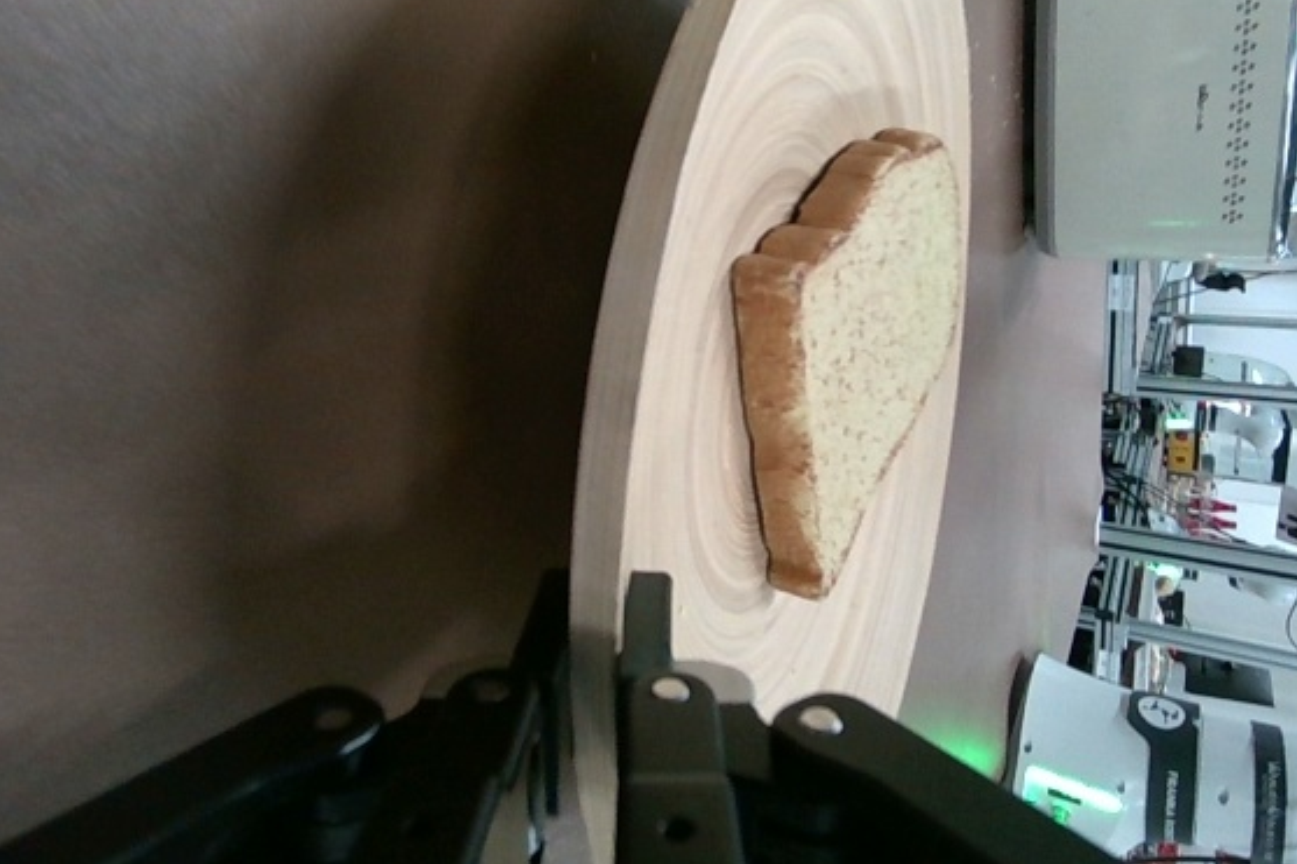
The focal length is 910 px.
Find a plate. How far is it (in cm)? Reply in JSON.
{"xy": [816, 98], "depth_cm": 25.0}
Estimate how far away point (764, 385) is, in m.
0.238
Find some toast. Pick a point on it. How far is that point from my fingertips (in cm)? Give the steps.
Where the fingertips would meet: pixel (602, 658), depth ≈ 16.4 cm
Toast: pixel (851, 355), depth ≈ 25.8 cm
Ahead = object depth - fingertip depth = 25.8 - 16.4 = 9.4 cm
Right of the fingertips ≈ 6.5 cm
Down from the fingertips ≈ -5.2 cm
Straight-line distance = √(ahead² + right² + down²) = √(9.4² + 6.5² + (-5.2)²) = 12.6 cm
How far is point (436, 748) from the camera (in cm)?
10.2
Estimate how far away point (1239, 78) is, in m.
0.615
